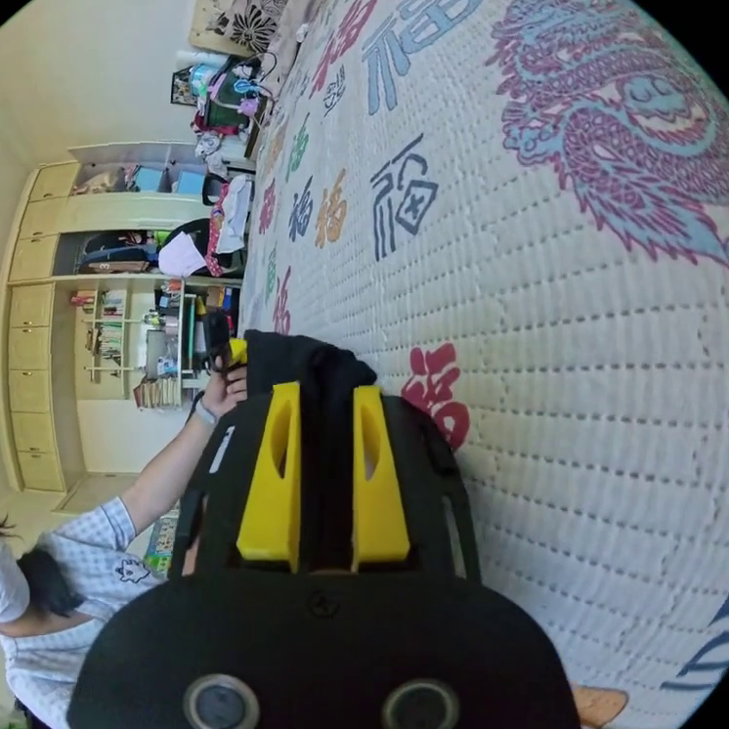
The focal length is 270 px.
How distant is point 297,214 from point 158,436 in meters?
2.936

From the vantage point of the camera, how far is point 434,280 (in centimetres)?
11.0

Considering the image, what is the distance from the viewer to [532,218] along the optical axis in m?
0.072

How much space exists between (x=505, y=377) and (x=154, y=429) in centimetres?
309.7

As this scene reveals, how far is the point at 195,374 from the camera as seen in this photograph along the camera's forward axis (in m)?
2.089

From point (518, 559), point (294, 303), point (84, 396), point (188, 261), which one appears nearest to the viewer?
point (518, 559)

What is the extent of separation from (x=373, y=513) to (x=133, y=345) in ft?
9.729

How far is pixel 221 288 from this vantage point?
2076 millimetres

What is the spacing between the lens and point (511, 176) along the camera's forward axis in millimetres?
76

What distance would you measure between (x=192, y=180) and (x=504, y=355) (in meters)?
3.005

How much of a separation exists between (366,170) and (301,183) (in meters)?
0.168

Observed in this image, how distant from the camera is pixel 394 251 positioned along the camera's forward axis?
0.134 m

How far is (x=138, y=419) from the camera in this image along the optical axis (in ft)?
6.946

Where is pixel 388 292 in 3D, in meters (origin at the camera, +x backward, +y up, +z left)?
(-0.138, 0.036, -0.012)

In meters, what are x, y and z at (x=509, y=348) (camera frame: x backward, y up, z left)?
(-0.081, 0.006, -0.046)

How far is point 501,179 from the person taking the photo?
0.080m

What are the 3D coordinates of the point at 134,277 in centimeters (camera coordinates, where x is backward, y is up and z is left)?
(-167.3, 76.7, 181.9)

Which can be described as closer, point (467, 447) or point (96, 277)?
point (467, 447)

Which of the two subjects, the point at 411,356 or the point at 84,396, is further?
the point at 84,396

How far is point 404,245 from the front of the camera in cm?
12.8

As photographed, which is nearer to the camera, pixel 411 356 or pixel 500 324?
pixel 500 324

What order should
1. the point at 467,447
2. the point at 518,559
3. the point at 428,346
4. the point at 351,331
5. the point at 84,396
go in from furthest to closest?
the point at 84,396 → the point at 351,331 → the point at 428,346 → the point at 467,447 → the point at 518,559
